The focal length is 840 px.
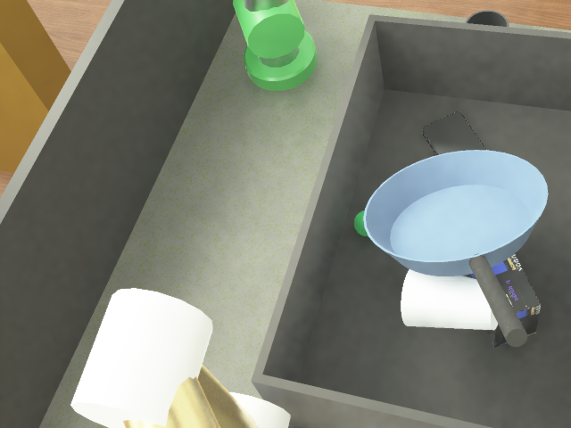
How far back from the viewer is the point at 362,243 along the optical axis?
1.284 meters

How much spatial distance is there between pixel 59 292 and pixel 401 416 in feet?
1.753

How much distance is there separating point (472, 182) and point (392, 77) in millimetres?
284

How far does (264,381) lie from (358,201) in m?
0.399

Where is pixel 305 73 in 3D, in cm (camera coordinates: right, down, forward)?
(3.5, -24.2, 145.2)

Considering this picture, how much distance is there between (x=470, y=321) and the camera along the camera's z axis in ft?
3.440

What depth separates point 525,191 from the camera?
1124 millimetres

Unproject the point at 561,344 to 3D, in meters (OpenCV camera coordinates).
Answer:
(0.377, 0.178, 1.148)

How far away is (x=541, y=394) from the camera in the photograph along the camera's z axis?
1.119 m

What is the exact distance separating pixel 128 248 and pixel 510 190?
607 millimetres

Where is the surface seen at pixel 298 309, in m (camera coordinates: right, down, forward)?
(0.017, 0.129, 1.136)

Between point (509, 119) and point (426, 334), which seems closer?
point (426, 334)

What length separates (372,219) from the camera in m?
1.141

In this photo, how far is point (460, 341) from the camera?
117.6 centimetres

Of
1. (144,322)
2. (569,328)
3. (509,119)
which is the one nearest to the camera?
(144,322)

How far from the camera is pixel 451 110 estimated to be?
1.378 metres

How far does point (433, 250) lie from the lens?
110.1 centimetres

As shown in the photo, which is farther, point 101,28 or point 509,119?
point 509,119

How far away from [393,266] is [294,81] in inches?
15.39

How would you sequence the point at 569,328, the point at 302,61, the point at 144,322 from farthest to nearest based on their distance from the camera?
the point at 302,61 → the point at 569,328 → the point at 144,322

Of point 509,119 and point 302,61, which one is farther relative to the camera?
point 302,61

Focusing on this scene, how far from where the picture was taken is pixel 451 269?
1.035m

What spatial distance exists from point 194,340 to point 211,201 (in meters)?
0.632
